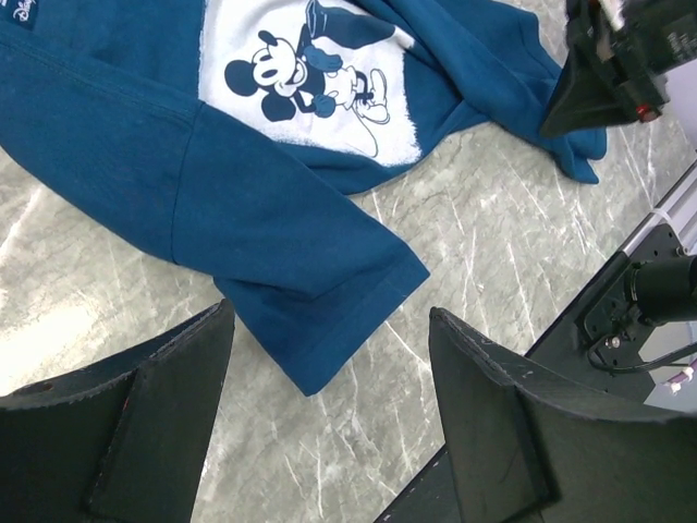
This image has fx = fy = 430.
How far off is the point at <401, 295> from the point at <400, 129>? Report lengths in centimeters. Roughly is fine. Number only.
14
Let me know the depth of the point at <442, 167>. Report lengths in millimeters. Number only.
377
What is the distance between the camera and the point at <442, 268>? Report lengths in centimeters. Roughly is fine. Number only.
36
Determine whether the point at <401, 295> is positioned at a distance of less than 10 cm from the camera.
Nope.
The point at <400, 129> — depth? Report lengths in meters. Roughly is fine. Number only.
0.36
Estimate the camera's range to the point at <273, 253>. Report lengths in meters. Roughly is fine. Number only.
0.28
